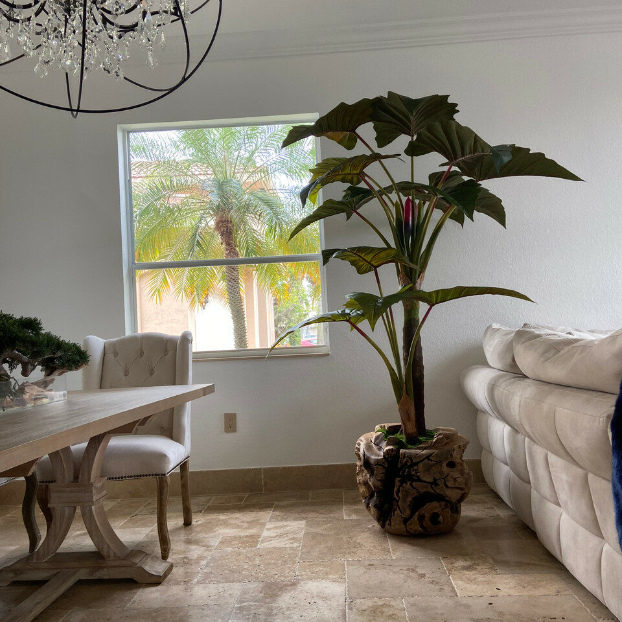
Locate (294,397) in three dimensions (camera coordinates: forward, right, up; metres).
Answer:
(3.38, -0.09, -0.50)

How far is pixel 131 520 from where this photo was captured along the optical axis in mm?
2900

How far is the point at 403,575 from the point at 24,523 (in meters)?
1.58

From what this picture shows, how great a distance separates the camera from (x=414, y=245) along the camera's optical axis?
2512 mm

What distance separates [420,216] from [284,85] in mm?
1434

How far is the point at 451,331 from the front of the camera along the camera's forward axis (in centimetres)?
334

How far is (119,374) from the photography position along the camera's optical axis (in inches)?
116

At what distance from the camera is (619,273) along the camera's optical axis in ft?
10.8

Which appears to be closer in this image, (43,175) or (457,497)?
(457,497)

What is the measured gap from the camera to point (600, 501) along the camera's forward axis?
1573 mm

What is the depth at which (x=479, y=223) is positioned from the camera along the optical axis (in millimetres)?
3346

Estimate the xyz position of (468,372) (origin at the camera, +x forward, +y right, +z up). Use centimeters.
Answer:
(309, 83, -33)

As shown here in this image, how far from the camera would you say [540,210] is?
333cm

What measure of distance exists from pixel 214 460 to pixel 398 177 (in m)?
1.94

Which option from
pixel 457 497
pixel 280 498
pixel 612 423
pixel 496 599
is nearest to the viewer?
pixel 612 423

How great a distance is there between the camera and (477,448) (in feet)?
10.9

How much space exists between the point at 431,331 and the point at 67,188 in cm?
231

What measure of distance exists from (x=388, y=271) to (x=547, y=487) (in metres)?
1.64

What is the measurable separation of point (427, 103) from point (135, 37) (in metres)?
1.08

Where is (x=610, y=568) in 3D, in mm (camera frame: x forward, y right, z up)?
(1573, 802, -690)

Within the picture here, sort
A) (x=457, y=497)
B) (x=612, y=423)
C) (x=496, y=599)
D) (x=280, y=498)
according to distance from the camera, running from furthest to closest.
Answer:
1. (x=280, y=498)
2. (x=457, y=497)
3. (x=496, y=599)
4. (x=612, y=423)

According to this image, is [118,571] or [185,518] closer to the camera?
[118,571]
